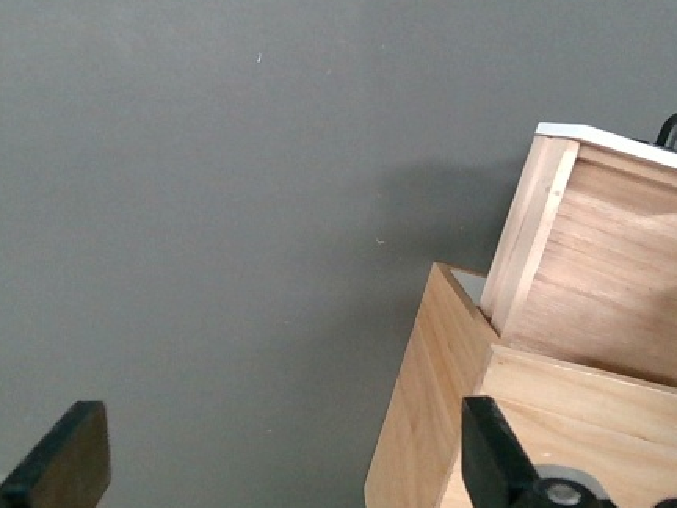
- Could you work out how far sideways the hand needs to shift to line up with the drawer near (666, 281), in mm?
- Right 275 mm
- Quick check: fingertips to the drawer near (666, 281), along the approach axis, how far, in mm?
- 305 mm
